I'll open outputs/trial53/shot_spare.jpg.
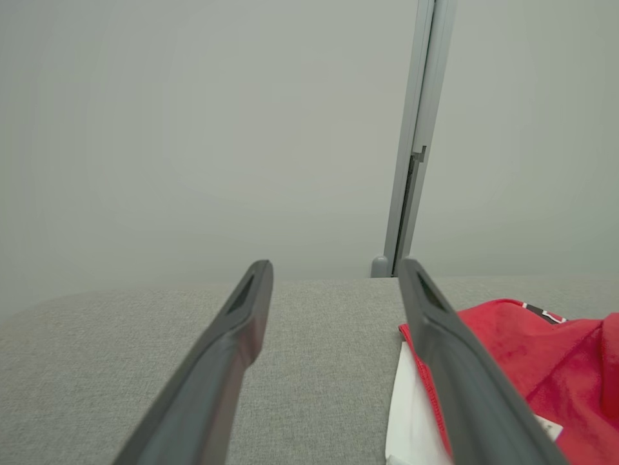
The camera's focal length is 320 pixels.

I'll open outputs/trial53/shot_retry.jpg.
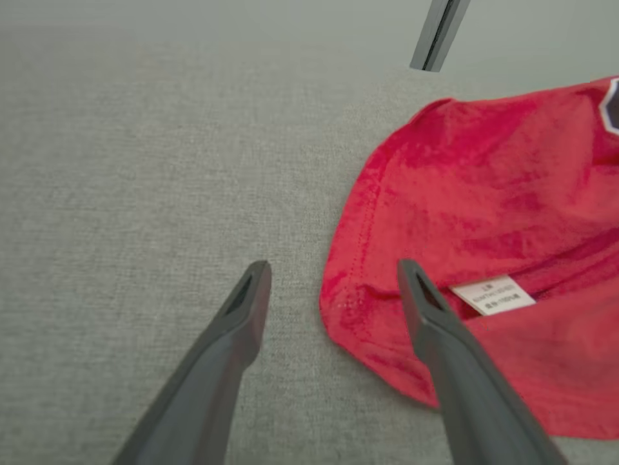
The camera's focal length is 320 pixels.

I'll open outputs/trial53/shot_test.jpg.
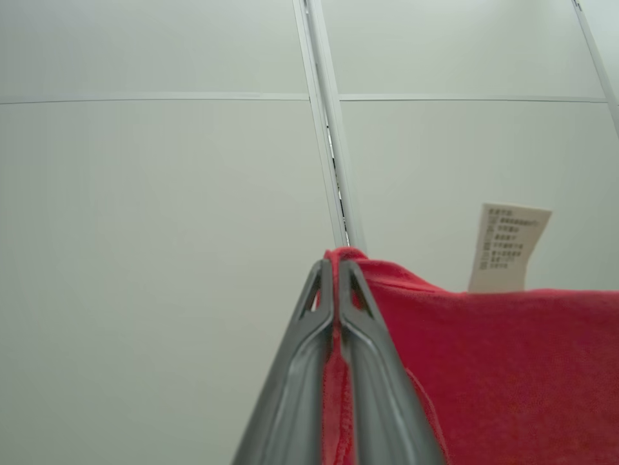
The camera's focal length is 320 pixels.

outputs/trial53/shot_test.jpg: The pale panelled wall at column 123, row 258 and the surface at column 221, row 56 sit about 51.7 centimeters from each other.
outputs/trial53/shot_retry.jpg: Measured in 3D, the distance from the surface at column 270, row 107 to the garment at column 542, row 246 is 18.6 centimeters.
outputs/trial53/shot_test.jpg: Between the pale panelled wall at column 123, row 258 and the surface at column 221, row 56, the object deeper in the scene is the surface at column 221, row 56.
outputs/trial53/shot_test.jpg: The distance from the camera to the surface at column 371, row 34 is 89.6 centimeters.
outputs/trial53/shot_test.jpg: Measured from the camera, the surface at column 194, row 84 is 75.8 centimeters away.
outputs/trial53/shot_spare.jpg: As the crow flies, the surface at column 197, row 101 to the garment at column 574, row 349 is 66.1 centimeters.
